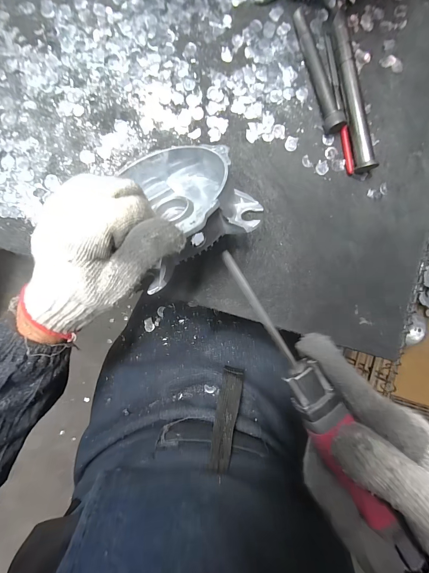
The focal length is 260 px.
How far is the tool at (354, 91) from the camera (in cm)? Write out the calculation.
Opposite edges: (339, 9), (366, 170)
Real size across the view: about 19.4 cm
Size in pixels = sqrt((366 - 339)^2 + (170 - 9)^2) = 163 px
Depth = focal length * real size / size in pixels = 260 * 19.4 / 163 = 30.9 cm
